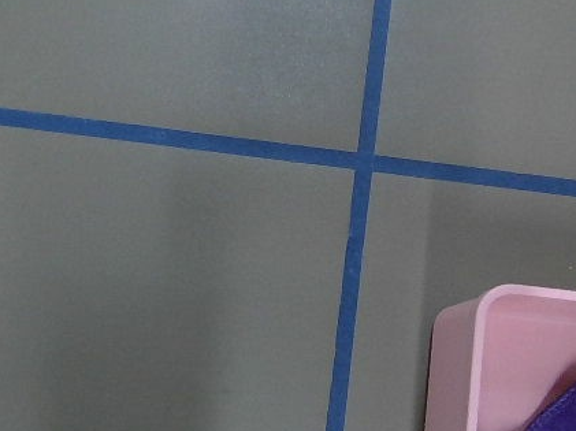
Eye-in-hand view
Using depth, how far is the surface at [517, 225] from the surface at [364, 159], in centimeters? around 9.8 centimetres
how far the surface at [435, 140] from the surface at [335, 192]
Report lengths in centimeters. around 6.7 centimetres
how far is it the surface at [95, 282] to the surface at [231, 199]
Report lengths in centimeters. around 9.0 centimetres
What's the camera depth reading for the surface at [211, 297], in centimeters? around 35.8 centimetres
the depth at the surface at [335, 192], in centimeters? around 36.7 centimetres
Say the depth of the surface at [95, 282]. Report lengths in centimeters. around 35.7 centimetres
